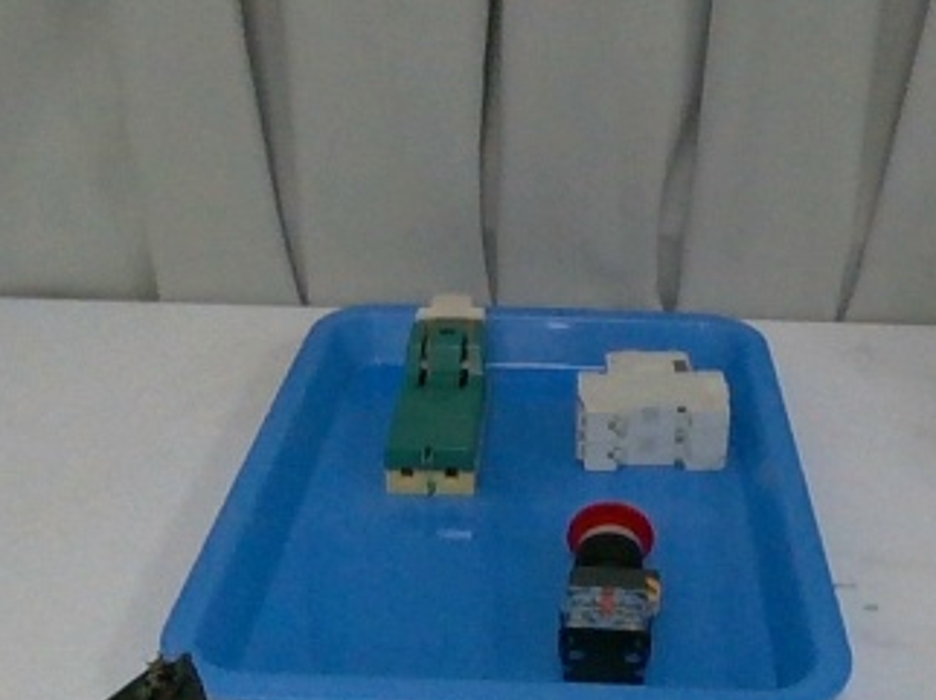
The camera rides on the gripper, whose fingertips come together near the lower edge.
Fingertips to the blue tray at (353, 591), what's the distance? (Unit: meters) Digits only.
0.430

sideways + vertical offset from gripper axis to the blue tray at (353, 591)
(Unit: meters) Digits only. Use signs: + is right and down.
[-0.096, 0.252]

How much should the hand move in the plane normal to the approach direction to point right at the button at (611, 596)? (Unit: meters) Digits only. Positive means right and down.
[0.016, 0.220]

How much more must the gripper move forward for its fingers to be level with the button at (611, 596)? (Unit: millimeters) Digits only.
290

